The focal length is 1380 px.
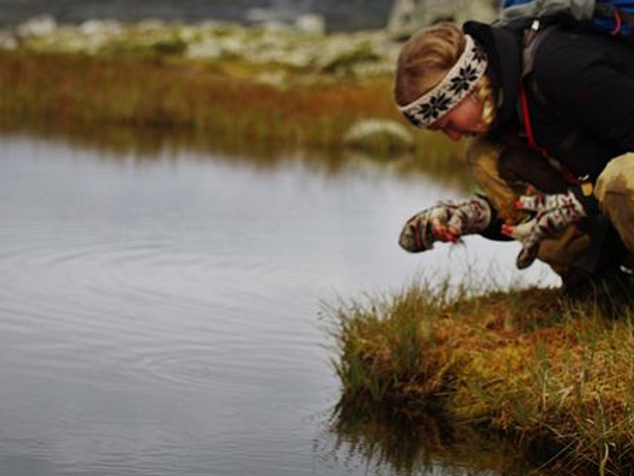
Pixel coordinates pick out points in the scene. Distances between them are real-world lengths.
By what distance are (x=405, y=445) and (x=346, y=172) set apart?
8.57 metres

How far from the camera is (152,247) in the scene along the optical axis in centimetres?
753

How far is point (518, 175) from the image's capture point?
5.01 m

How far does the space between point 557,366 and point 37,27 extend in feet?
131

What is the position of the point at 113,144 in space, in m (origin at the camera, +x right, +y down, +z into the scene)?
(-2.03, -0.93, 13.74)

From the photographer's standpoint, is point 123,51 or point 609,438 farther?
point 123,51

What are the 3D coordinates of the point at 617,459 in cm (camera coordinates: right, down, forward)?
(90, 66, 413)

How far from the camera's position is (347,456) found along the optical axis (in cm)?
420

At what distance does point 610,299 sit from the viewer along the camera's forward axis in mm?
4973

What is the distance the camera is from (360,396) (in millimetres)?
4827

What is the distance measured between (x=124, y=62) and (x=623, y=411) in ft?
60.8

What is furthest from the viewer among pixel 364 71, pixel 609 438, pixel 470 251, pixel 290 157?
pixel 364 71

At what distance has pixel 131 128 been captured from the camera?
52.7 ft

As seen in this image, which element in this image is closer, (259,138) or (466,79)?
(466,79)

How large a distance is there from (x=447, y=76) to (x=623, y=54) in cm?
64

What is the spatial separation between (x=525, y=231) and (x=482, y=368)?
485 mm

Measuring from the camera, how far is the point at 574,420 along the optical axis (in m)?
4.26

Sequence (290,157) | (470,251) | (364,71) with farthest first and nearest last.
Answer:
1. (364,71)
2. (290,157)
3. (470,251)

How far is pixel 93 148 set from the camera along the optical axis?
13099 mm

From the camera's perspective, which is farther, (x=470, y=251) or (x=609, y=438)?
(x=470, y=251)

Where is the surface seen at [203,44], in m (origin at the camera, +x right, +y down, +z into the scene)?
(-2.70, -4.58, 32.68)

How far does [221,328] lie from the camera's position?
563 cm

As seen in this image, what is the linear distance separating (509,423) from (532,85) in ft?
3.62
